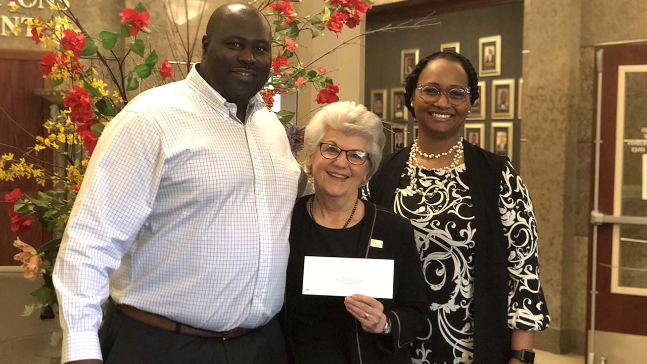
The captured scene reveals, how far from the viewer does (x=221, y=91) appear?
5.94 feet

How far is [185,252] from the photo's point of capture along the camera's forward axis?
1.68m

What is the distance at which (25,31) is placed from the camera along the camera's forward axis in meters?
5.93

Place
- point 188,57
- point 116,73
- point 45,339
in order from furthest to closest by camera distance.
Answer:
point 116,73, point 45,339, point 188,57

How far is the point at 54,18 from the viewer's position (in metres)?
2.13

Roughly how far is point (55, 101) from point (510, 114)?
4091 millimetres

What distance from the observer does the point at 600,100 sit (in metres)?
4.74

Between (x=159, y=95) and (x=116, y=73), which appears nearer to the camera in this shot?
(x=159, y=95)

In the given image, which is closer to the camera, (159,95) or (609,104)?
(159,95)

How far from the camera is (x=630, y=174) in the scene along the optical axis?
185 inches

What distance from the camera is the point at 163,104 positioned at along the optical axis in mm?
1703

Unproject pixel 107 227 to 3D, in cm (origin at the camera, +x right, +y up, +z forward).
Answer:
(-53, -11, 156)

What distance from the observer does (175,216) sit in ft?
5.52

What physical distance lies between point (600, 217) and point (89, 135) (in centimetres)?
395

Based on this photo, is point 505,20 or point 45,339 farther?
point 505,20

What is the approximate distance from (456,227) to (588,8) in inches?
147

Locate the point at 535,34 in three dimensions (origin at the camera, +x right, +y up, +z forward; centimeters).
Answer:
(174, 121, 521)

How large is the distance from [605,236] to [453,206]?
10.3 ft

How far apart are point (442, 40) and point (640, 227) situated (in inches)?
110

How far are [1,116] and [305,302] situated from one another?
4.96 meters

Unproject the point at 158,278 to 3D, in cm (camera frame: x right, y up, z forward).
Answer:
(-44, -26, 169)

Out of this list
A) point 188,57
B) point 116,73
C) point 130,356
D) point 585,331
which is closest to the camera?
point 130,356

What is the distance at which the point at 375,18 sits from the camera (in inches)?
255
